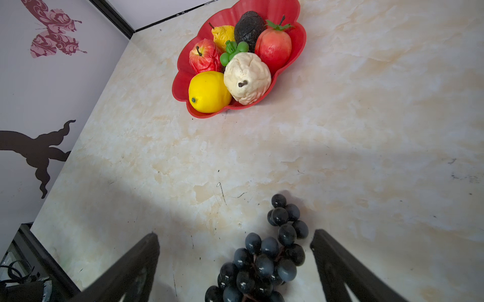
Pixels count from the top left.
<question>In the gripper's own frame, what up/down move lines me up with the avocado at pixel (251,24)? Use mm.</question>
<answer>up by 131 mm</answer>
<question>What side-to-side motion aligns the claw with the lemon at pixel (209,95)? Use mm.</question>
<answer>left by 42 mm</answer>
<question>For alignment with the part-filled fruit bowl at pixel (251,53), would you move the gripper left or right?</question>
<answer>right</answer>
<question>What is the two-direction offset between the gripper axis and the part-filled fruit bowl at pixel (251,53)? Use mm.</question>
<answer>right by 19 mm and up by 88 mm</answer>
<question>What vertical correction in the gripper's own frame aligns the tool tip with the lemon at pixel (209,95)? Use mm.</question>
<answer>up by 37 mm</answer>
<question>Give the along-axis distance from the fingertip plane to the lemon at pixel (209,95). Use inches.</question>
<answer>about 7.7 in</answer>
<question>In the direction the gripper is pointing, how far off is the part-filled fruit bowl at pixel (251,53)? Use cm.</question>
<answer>about 19.7 cm</answer>
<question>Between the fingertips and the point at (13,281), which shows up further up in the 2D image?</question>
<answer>the fingertips</answer>
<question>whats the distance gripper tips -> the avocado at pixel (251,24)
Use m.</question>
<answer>about 0.315 m</answer>
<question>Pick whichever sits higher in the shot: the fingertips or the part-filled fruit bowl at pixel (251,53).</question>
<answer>the part-filled fruit bowl at pixel (251,53)</answer>
